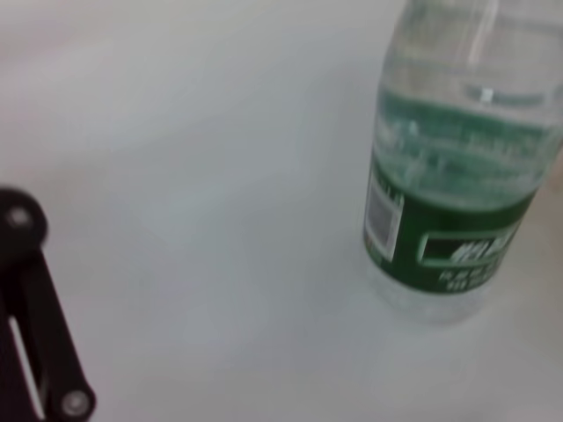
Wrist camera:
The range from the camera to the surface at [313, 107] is 33 cm.
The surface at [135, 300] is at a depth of 25 cm.
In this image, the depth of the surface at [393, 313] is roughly 24 cm.
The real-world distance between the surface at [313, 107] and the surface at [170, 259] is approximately 13 cm.
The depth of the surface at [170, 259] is 27 cm.
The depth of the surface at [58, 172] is 31 cm.
